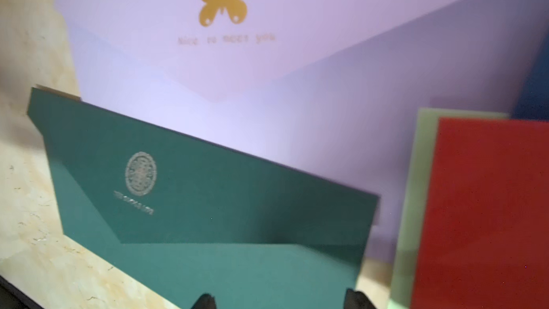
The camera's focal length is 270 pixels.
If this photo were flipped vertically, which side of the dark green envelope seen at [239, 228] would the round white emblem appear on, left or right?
left
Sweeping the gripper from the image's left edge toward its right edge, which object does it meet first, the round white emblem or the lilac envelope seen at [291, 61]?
the round white emblem
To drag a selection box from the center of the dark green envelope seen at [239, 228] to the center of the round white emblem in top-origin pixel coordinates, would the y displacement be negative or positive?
negative
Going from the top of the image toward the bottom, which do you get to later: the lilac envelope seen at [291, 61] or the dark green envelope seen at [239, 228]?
the dark green envelope
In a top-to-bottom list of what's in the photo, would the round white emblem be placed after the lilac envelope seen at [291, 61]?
yes
